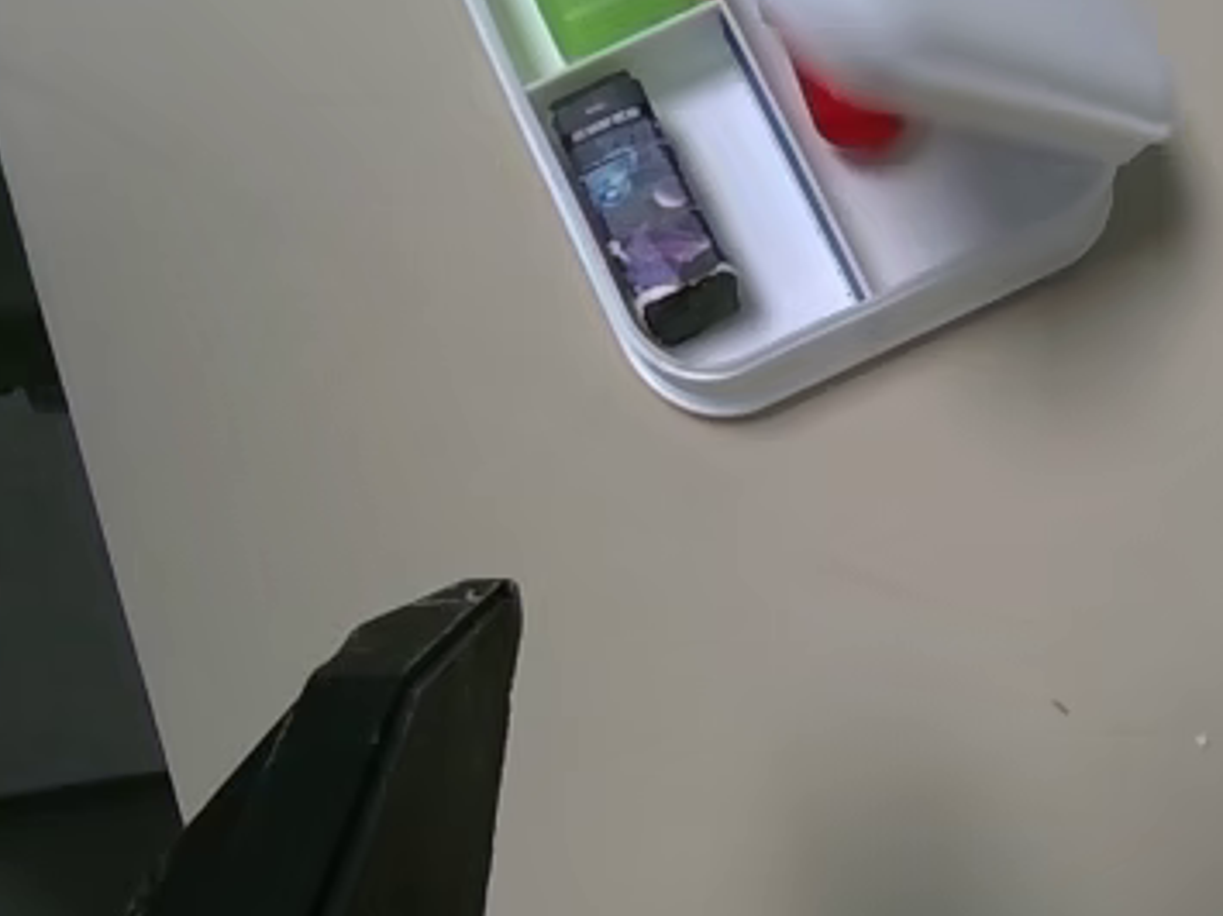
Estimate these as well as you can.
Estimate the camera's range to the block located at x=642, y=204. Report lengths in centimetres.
Approximately 21.5cm.
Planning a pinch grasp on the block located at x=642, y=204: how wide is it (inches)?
Approximately 0.6in.
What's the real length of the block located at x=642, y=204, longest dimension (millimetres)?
Approximately 45mm.
